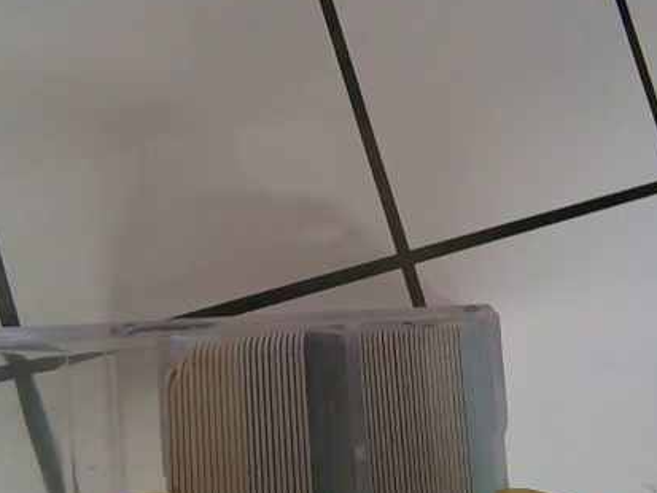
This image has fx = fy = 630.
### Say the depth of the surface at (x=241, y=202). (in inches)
I'd say 6.4 inches.

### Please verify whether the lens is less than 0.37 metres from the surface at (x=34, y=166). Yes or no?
yes

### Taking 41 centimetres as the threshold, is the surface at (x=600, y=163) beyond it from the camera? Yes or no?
no

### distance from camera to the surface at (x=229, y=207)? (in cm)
It's 16.3 centimetres away.

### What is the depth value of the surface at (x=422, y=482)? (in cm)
Looks like 9.4 centimetres.

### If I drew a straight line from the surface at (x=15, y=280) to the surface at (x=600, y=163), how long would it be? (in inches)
About 6.7 inches.

